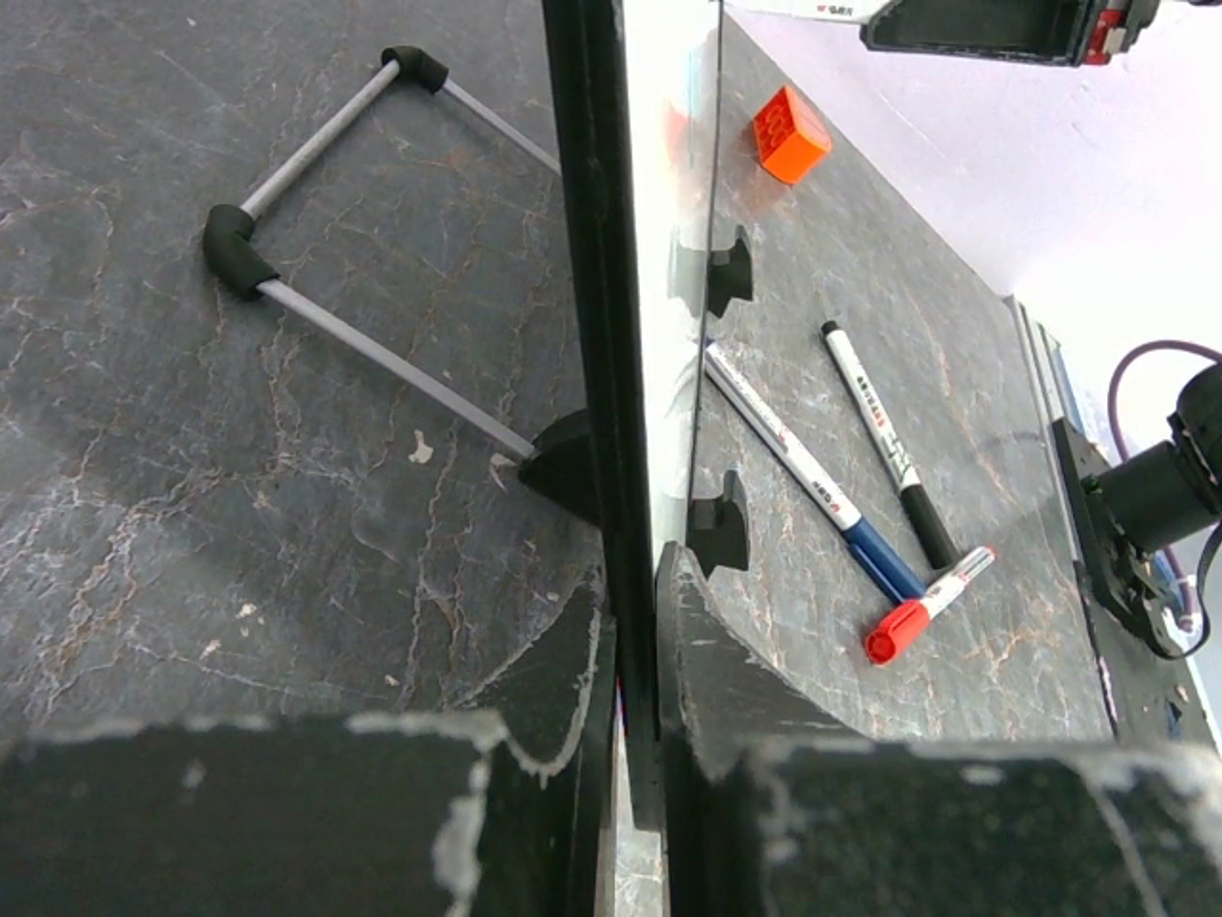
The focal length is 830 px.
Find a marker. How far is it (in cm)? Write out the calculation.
Pixel: (865, 396)
Edge pixels: (824, 325), (949, 566)
Size in the image = sqrt((949 - 824)**2 + (566 - 325)**2) = 271 px
Real size ~ 13.7 cm
Distance = focal length * real size / size in the image = 830 * 13.7 / 271 = 42.0 cm
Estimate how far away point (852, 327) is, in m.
0.472
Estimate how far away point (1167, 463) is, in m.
0.536
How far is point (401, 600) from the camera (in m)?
0.191
